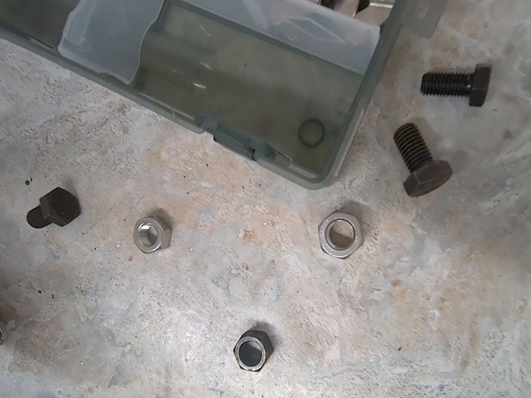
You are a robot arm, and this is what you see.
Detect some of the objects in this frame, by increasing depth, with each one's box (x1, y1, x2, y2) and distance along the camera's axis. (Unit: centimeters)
1. black hex bolt: [421, 64, 491, 107], 18.3 cm
2. black hex bolt: [394, 123, 452, 197], 18.6 cm
3. black hex nut: [234, 329, 273, 371], 23.0 cm
4. black hex bolt: [26, 187, 81, 228], 25.0 cm

